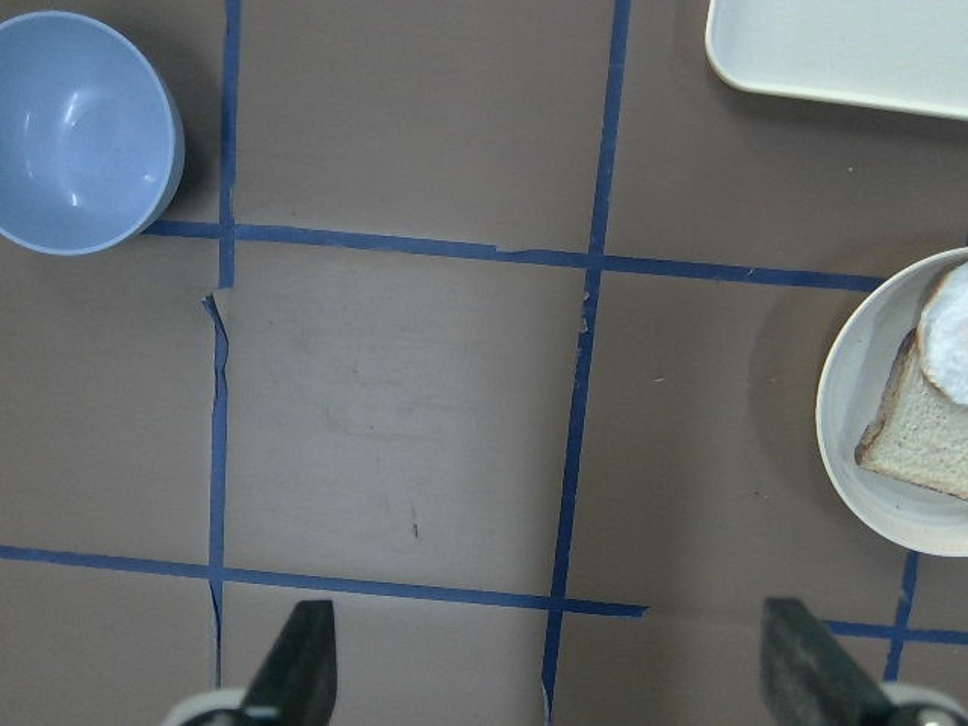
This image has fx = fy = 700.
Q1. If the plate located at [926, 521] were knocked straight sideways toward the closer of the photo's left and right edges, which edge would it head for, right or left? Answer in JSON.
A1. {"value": "right"}

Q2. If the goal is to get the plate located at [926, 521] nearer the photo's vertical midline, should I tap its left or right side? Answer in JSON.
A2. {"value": "right"}

